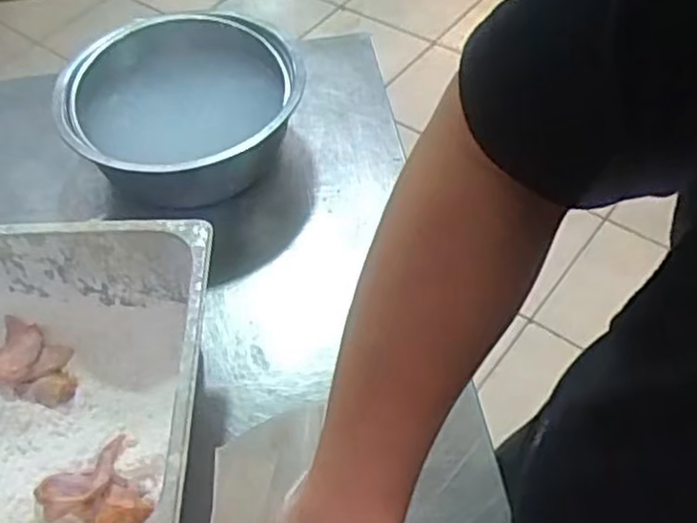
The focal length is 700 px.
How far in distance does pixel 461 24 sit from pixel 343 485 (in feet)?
7.78

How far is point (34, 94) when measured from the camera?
1.02 m

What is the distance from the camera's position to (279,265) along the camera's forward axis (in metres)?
0.84

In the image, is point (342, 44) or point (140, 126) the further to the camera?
point (342, 44)

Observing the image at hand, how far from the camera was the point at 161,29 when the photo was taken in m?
0.92

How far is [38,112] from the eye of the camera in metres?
1.00

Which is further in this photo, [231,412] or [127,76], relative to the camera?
[127,76]

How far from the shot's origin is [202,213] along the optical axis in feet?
2.83

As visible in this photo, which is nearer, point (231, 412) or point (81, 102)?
point (231, 412)

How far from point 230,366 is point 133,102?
0.38m

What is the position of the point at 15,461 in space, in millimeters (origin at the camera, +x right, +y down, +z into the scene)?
(-324, 195, 656)

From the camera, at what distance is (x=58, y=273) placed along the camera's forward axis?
0.72 m

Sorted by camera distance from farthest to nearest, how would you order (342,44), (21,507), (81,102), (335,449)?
(342,44), (81,102), (21,507), (335,449)

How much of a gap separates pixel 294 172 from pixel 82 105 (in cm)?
28.2

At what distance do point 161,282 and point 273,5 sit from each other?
2.09 m

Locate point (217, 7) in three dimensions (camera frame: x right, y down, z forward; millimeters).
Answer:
(-499, -970, 2644)

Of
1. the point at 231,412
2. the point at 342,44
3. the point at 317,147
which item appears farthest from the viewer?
the point at 342,44

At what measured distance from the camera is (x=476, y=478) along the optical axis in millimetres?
667

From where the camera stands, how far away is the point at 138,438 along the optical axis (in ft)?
2.25

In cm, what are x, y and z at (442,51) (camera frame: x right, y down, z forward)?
(31.5, -71.0, 240.9)

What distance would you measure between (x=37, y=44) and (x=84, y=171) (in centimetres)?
180.8

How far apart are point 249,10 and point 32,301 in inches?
82.55

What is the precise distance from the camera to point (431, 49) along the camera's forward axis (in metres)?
2.42
